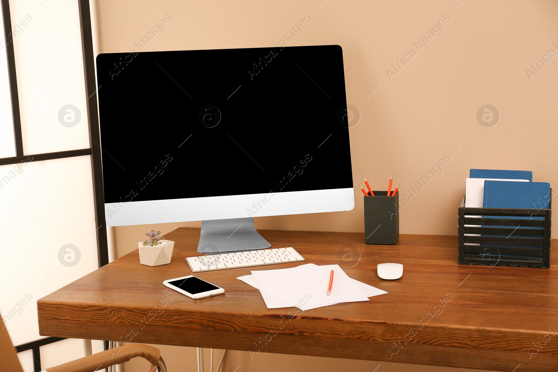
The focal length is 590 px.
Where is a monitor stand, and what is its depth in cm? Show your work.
Position in the image: (230, 236)
Edges: (200, 236), (266, 240)
Span in the image = √((266 - 200)² + (240 - 236)²) = 66 px
Real span ≈ 18.2 cm
Distance = focal length · real span / span in the image = 590 · 18.2 / 66 = 162.7 cm
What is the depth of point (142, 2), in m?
1.839
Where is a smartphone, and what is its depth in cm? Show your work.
Position in the image: (194, 287)
Edges: (163, 281), (224, 292)
Span in the image = √((224 - 163)² + (292 - 281)²) = 62 px
Real span ≈ 13.4 cm
Distance = focal length · real span / span in the image = 590 · 13.4 / 62 = 127.5 cm
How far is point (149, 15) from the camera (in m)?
1.837
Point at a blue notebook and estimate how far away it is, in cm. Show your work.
Position in the image: (516, 199)
Edges: (483, 200), (549, 198)
Span in the image = √((549 - 483)² + (200 - 198)²) = 66 px
Real span ≈ 16.2 cm
Distance = focal length · real span / span in the image = 590 · 16.2 / 66 = 144.8 cm
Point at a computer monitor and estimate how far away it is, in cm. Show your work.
Position in the image: (224, 139)
Edges: (101, 141), (346, 134)
Span in the image = √((346 - 101)² + (141 - 134)²) = 245 px
Real span ≈ 64.8 cm
Distance = focal length · real span / span in the image = 590 · 64.8 / 245 = 156.0 cm
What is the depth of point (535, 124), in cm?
158.5
